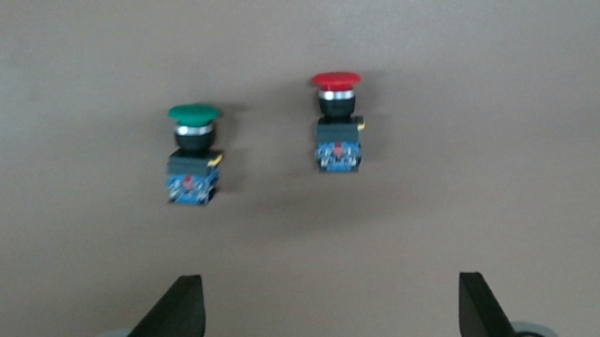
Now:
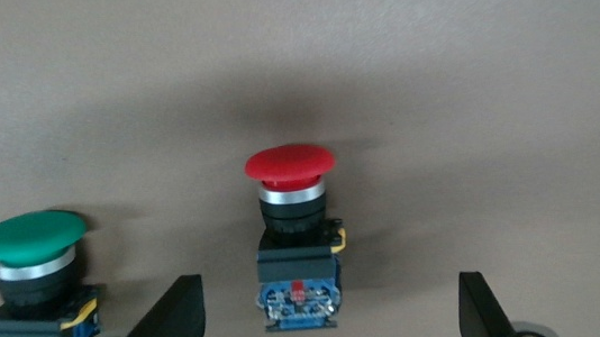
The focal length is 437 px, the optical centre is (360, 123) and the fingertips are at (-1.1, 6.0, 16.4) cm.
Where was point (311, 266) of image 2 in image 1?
[346, 134]
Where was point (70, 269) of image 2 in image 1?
[210, 134]
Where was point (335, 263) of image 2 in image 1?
[358, 136]
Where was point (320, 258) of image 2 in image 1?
[351, 130]
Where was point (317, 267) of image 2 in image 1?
[349, 135]
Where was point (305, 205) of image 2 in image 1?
[343, 101]
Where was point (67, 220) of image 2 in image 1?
[208, 108]
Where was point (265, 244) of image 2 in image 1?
[321, 121]
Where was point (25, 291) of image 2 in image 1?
[189, 142]
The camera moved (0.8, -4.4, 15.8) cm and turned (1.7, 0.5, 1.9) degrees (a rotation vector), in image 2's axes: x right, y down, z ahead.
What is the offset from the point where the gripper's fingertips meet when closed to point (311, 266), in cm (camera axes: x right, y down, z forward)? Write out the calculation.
Same point in image 1: (346, 134)
Lens distortion: small
Without the rotation = (346, 134) rotated by (-1.7, -0.5, -1.9) degrees = (343, 148)
Shift in y = 148 - 266 = -118 px
Pixels from centre = 148 - 123 = 25 px
Depth = (focal length × move down - pixels from centre × move ahead) / shift = (437 × (-4.4) - 25 × 15.8) / (-118) = (-1922.8 - 395) / (-118) = -2317.8 / (-118) = 19.6 cm
Right of the camera = (x - centre x) × depth / focal length = (311 - 360) × 19.6 / 437 = -2.2 cm
Down from the camera = (y - centre y) × depth / focal length = (266 - 123) × 19.6 / 437 = 6.4 cm
From the fingertips = (right, down, depth) - fingertips = (-2.2, 6.4, 19.6) - (-1.1, 6.0, 16.4) = (-1.1, 0.4, 3.2) cm
If I closed now, would that point be between the fingertips? no
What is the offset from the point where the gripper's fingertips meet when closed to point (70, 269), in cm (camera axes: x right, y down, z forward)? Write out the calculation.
Same point in image 1: (210, 134)
Lens distortion: small
Without the rotation = (210, 134) rotated by (-1.7, -0.5, -1.9) degrees = (206, 152)
Shift in x = 206 - 70 = 136 px
Pixels from centre = 206 - 360 = -154 px
Depth = (focal length × move right - pixels from centre × move ahead) / shift = (437 × 0.8 - (-154) × 15.8) / 136 = (349.6 - (-2433.2)) / 136 = 2782.8 / 136 = 20.5 cm
Right of the camera ≈ -13.8 cm
Down from the camera ≈ 6.9 cm
From the fingertips = (right, down, depth) - fingertips = (-13.8, 6.9, 20.5) - (-1.1, 6.0, 16.4) = (-12.7, 0.9, 4.1) cm
If I closed now, would that point be between the fingertips? no
